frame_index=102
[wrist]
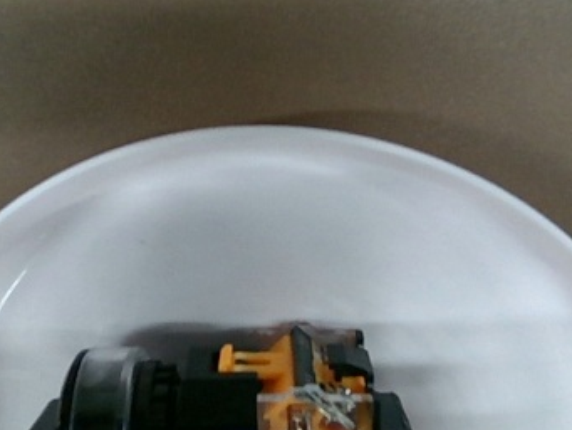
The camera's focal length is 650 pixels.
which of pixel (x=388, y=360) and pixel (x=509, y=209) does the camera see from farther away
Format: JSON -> {"estimate": "pixel (x=388, y=360)"}
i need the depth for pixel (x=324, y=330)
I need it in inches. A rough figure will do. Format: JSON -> {"estimate_in": 6}
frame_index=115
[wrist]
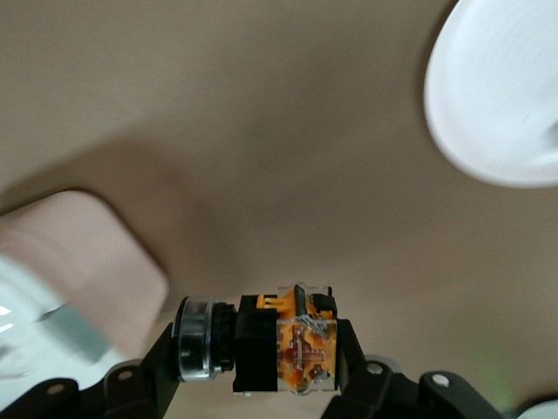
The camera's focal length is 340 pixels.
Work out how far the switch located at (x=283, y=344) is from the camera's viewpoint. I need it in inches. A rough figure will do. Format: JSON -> {"estimate_in": 5}
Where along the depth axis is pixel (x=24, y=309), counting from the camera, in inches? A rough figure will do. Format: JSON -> {"estimate_in": 11}
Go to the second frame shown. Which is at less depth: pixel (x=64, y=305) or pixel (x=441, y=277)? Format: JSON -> {"estimate": "pixel (x=64, y=305)"}
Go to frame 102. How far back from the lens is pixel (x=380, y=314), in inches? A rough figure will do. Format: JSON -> {"estimate_in": 6}
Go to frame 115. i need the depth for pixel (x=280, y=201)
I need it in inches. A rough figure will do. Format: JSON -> {"estimate_in": 14}
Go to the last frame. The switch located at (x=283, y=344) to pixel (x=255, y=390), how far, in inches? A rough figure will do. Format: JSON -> {"estimate_in": 1}
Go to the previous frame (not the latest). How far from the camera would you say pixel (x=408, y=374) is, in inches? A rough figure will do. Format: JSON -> {"estimate_in": 6}
